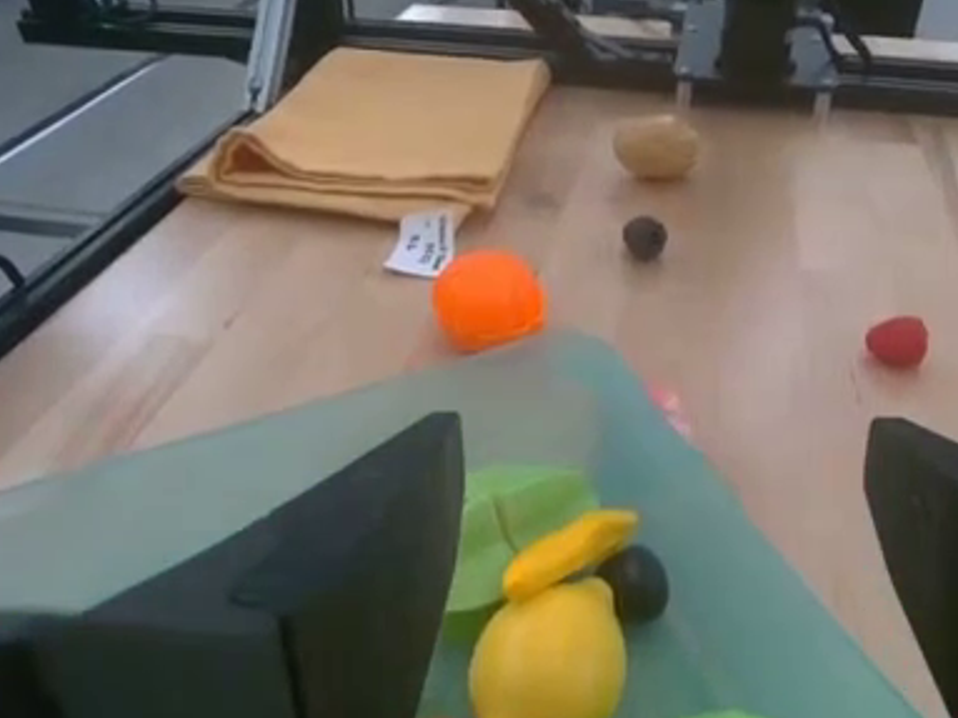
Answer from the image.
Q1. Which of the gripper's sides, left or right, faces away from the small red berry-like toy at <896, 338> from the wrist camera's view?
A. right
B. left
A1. B

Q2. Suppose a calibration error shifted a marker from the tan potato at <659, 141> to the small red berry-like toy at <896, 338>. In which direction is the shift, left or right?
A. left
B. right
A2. B

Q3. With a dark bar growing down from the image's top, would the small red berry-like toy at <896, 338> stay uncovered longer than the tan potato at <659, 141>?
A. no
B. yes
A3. B

